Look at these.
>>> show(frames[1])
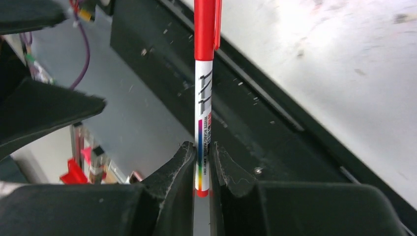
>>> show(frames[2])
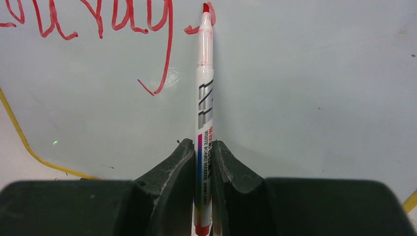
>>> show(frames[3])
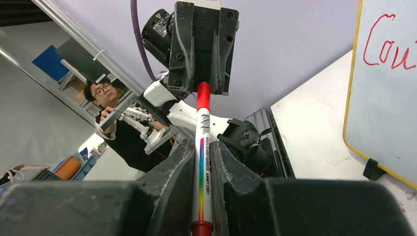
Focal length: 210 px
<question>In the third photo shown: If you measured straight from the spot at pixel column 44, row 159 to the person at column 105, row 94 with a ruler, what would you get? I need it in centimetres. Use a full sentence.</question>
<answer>The estimated distance from the person at column 105, row 94 to the spot at pixel column 44, row 159 is 158.7 cm.</answer>
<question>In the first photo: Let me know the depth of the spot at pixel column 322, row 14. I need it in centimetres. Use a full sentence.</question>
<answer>Measured from the camera, the spot at pixel column 322, row 14 is 17.1 cm away.</answer>
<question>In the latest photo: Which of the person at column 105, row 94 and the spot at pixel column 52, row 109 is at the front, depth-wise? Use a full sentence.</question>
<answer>Of the two, the person at column 105, row 94 and the spot at pixel column 52, row 109, the one nearest the camera is the person at column 105, row 94.</answer>
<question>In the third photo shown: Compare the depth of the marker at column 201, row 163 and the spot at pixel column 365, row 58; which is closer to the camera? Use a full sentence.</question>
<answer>Measured from the camera, the closer of the marker at column 201, row 163 and the spot at pixel column 365, row 58 is the marker at column 201, row 163.</answer>
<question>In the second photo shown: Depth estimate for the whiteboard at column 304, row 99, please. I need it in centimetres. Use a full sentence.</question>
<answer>The depth of the whiteboard at column 304, row 99 is 12.6 cm.</answer>
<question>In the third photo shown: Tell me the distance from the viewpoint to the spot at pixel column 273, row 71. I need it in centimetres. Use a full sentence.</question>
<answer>From the lens, the spot at pixel column 273, row 71 is about 72.1 cm away.</answer>
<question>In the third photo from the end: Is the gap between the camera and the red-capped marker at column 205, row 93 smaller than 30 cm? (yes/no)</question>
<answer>yes</answer>
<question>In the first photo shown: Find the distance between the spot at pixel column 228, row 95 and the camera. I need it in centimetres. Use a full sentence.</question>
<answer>From the lens, the spot at pixel column 228, row 95 is about 26.8 cm away.</answer>
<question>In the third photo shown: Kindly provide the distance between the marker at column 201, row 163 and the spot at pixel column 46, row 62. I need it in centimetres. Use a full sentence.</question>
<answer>distance from the marker at column 201, row 163 to the spot at pixel column 46, row 62 is roughly 349.4 cm</answer>
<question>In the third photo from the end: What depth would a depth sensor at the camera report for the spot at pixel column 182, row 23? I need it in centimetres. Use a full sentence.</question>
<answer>The distance from the camera to the spot at pixel column 182, row 23 is 26.8 cm.</answer>
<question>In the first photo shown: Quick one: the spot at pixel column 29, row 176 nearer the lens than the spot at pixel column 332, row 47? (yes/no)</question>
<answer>no</answer>
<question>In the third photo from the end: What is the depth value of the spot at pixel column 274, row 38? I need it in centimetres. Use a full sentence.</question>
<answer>As far as I can tell, the spot at pixel column 274, row 38 is 20.3 cm from the camera.</answer>
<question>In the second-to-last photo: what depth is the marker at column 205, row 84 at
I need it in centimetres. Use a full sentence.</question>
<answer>In camera coordinates, the marker at column 205, row 84 has a depth of 11.9 cm.</answer>
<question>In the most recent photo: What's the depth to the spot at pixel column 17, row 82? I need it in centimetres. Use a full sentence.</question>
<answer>The spot at pixel column 17, row 82 has a depth from the camera of 276.9 cm.</answer>
